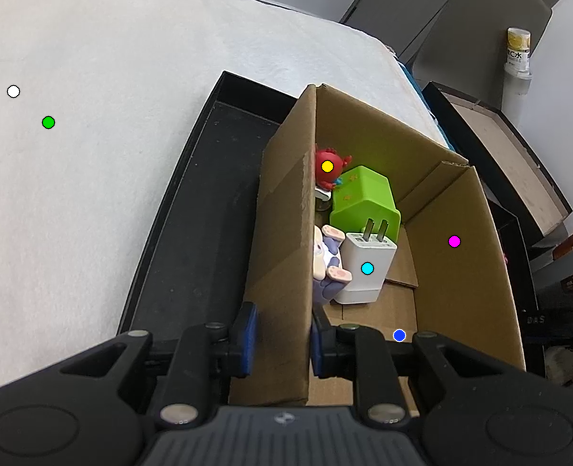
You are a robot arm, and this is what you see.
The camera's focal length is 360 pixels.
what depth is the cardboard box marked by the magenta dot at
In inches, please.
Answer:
10.3 inches
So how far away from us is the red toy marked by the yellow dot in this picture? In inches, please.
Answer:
9.7 inches
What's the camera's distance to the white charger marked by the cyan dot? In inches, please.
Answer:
9.5 inches
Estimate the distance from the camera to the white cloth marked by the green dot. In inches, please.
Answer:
8.8 inches
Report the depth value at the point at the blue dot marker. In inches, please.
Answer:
10.3 inches
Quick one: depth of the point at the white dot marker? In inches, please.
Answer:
8.5 inches
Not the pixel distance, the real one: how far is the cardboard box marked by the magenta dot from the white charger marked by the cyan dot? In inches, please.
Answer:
3.3 inches
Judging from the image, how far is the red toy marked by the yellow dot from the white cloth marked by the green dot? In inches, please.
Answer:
8.7 inches
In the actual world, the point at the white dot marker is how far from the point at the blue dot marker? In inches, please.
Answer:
15.0 inches
